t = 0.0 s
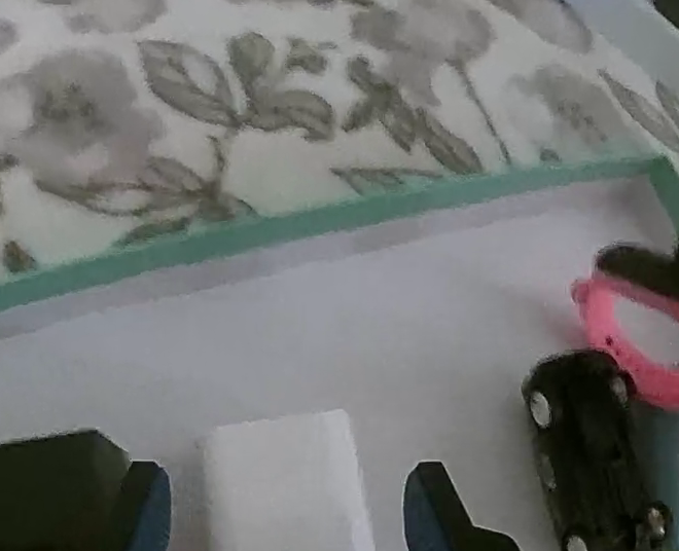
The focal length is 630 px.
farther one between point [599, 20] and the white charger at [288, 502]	point [599, 20]
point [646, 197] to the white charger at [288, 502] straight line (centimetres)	18.6
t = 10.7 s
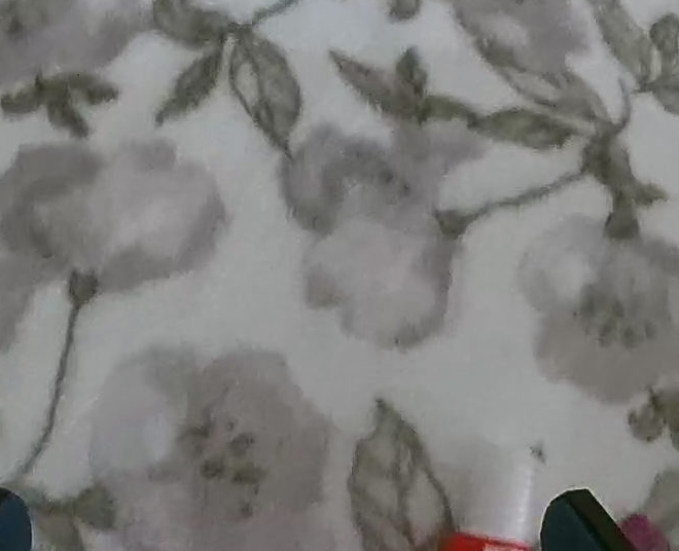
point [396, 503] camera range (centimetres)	15.7
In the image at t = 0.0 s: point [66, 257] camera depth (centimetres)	19.7
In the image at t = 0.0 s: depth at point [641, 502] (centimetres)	16.7
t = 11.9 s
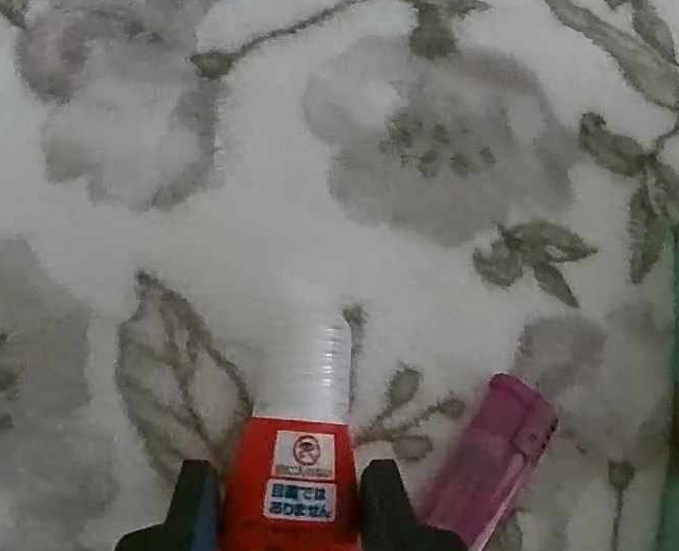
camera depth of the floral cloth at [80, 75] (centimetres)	14.0
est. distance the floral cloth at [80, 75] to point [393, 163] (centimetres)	8.0
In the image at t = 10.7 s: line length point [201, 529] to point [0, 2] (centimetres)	17.9
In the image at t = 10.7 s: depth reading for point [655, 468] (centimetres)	17.2
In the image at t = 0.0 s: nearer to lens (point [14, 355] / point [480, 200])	point [14, 355]
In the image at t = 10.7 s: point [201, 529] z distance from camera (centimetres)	14.6
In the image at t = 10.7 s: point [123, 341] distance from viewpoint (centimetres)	15.6
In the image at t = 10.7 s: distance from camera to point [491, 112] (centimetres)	19.4
